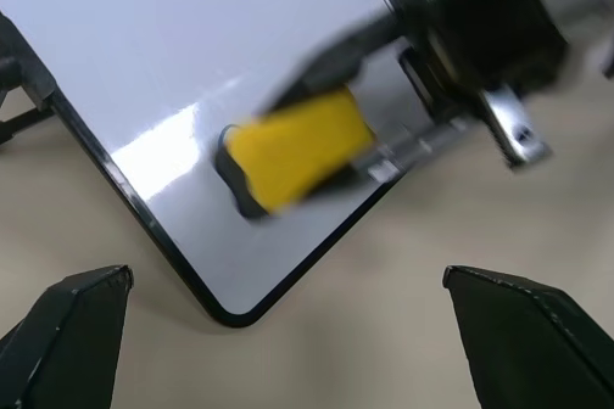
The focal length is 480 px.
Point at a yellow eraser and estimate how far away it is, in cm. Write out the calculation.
Location: (284, 153)
Edges: (228, 182), (362, 115)
Apparent size = √((362 - 228)² + (182 - 115)²) = 150 px
Actual size ≈ 5.7 cm
Distance = focal length · actual size / apparent size = 480 · 5.7 / 150 = 18.2 cm
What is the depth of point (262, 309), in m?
0.181
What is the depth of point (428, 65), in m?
0.174
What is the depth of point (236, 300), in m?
0.177
